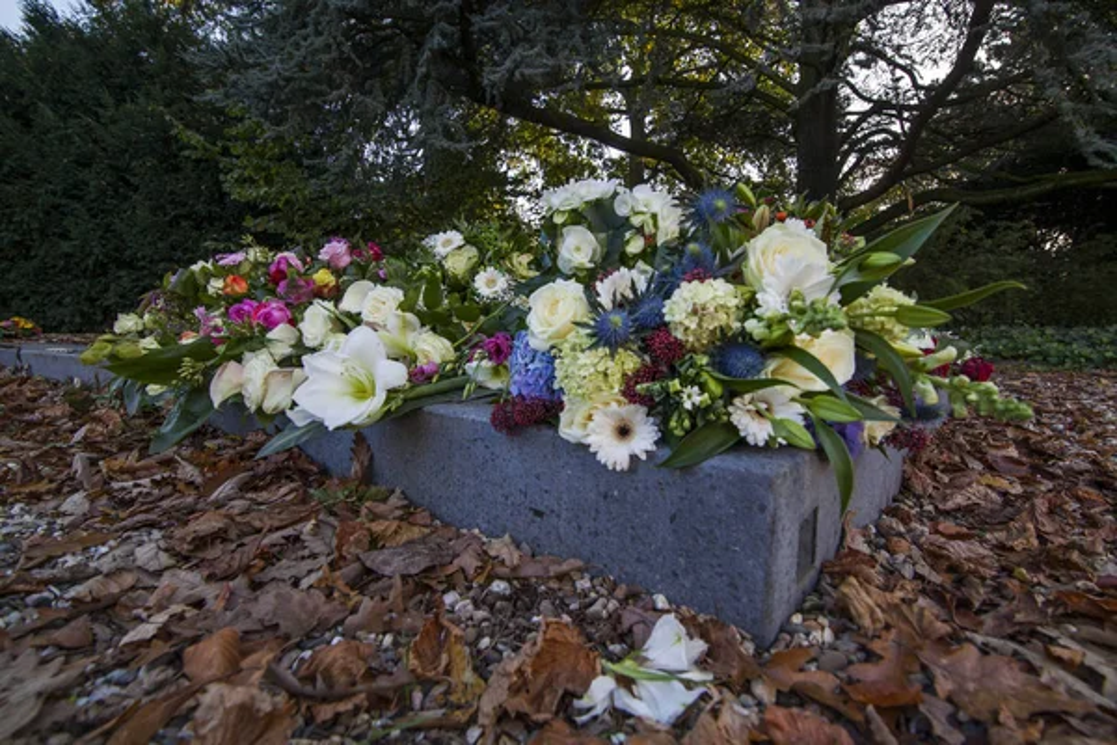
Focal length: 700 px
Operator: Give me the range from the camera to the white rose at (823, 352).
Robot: The camera's distance to the white rose at (823, 352) comes out to 0.612 m.
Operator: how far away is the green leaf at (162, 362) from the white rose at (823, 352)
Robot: Going straight from the white rose at (823, 352) to the green leaf at (162, 362) covers 0.832 m.
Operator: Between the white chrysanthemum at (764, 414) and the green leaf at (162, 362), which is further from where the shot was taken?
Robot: When the green leaf at (162, 362) and the white chrysanthemum at (764, 414) are compared by camera distance, the farther is the green leaf.
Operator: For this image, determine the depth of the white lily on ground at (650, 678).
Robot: The camera is separated from the white lily on ground at (650, 678) by 0.514 m.
